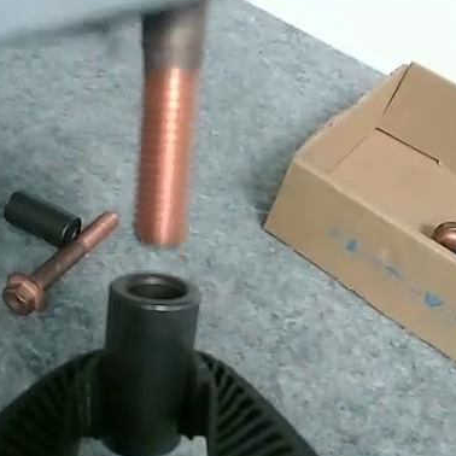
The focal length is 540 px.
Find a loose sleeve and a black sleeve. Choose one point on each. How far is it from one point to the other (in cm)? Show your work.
Loose sleeve: at (42, 217), depth ≈ 26.2 cm
Black sleeve: at (151, 352), depth ≈ 10.9 cm
Offset across the image ≈ 7.1 cm
Depth offset = 26.2 − 10.9 = 15.3 cm
Total distance = √(offset across the image² + depth offset²) = √(7.1² + 15.3²) = 16.9 cm
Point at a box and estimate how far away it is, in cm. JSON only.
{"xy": [378, 275], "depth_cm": 26.7}
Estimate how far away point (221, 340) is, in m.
0.250
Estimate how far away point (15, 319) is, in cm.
23.9
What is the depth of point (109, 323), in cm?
11.4
